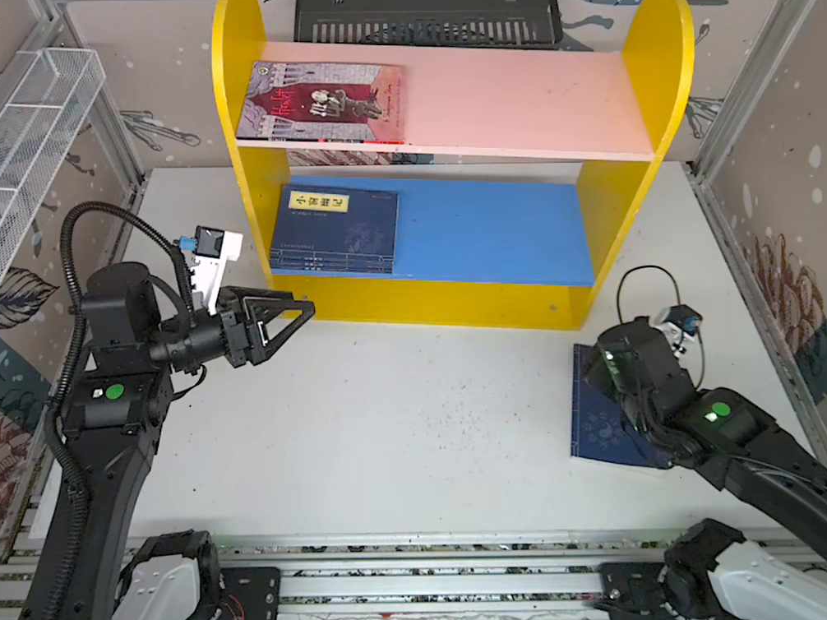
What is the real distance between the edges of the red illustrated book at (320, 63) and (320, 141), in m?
0.12
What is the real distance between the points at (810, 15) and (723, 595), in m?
0.87
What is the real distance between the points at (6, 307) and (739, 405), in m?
0.95
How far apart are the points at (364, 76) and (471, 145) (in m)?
0.17
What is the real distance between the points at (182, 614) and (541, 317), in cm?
64.7
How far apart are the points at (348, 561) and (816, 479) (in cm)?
54.6
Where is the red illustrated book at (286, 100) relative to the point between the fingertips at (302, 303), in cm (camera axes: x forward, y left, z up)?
3.7, 2.5, 24.4
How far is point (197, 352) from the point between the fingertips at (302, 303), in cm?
12.9
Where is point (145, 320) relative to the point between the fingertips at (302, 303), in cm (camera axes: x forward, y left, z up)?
-11.4, 13.6, 0.0
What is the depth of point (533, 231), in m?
0.94
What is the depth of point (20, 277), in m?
0.92
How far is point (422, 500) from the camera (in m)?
0.85
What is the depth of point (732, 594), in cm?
61.2
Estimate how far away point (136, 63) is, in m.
1.08
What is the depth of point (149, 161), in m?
1.25
